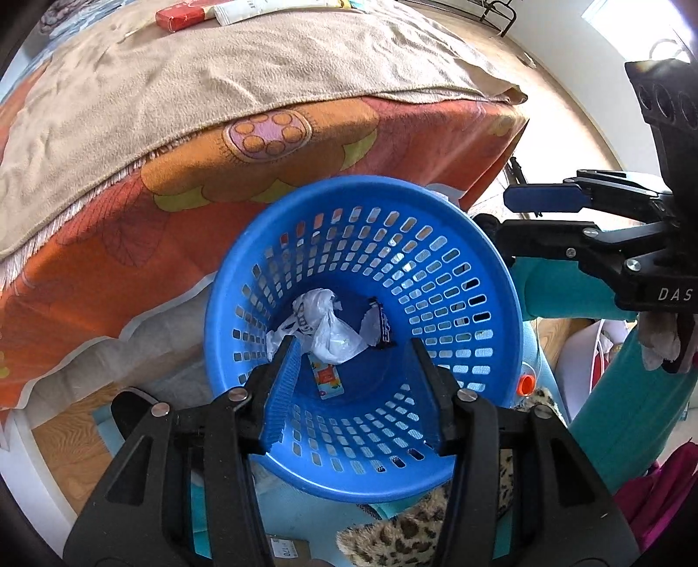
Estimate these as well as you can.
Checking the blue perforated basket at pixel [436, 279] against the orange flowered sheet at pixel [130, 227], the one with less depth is the orange flowered sheet.
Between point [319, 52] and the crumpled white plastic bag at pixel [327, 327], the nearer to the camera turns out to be point [319, 52].
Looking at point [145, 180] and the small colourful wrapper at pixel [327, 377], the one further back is the small colourful wrapper at pixel [327, 377].
